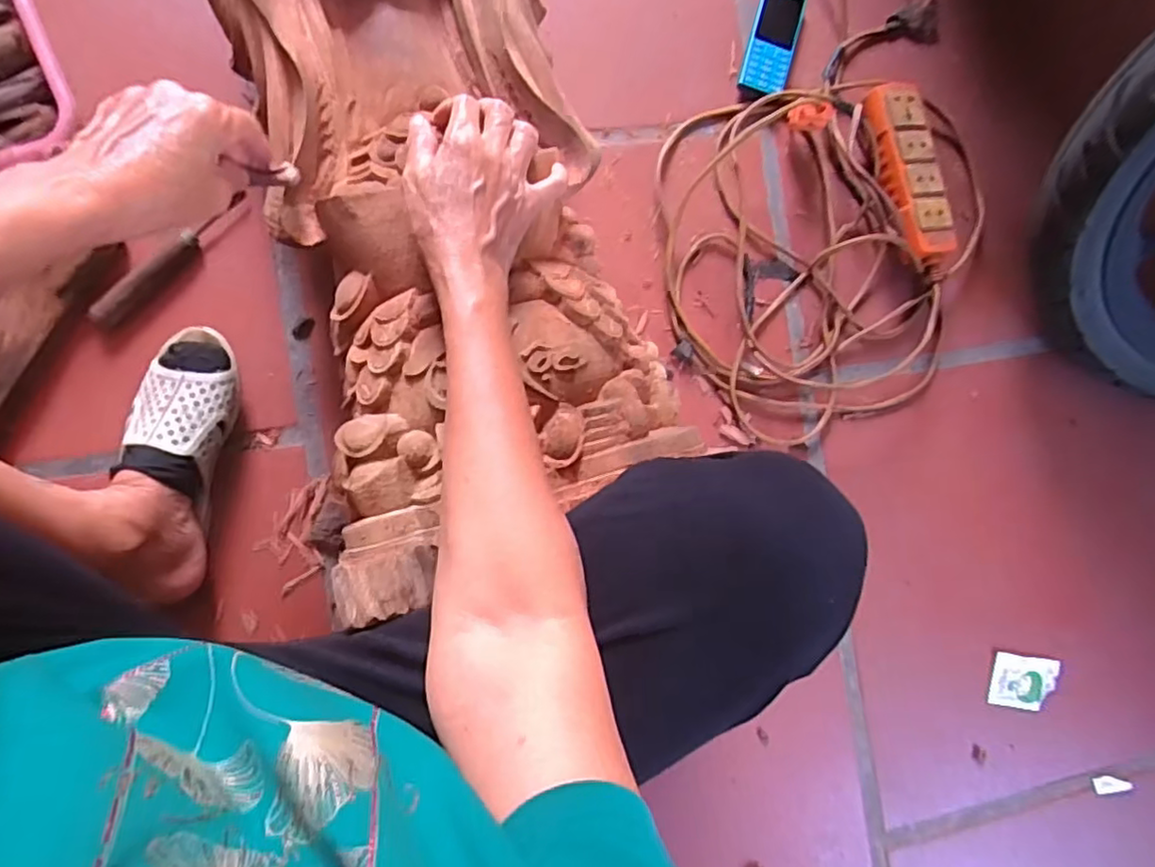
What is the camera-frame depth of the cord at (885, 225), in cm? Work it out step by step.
Edges: (809, 88), (809, 449)
True size across the line of sight ≈ 38.1 cm
Size in pixels = 449 - 88 = 361 px
Focal length ≈ 640 px
Distance from the camera = focal length * true size / size in pixels = 640 * 38.1 / 361 = 67.5 cm
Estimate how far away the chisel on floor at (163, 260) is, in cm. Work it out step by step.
Edges: (91, 322), (246, 197)
True size across the line of sight ≈ 18.3 cm
Size in pixels = sqrt((246 - 91)^2 + (322 - 197)^2) = 199 px
Distance from the camera = focal length * true size / size in pixels = 640 * 18.3 / 199 = 58.9 cm
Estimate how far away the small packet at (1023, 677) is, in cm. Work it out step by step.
Edges: (989, 677), (1056, 688)
True size across the line of sight ≈ 7.8 cm
Size in pixels = sqrt((1056 - 989)^2 + (688 - 677)^2) = 68 px
Distance from the camera = focal length * true size / size in pixels = 640 * 7.8 / 68 = 73.4 cm
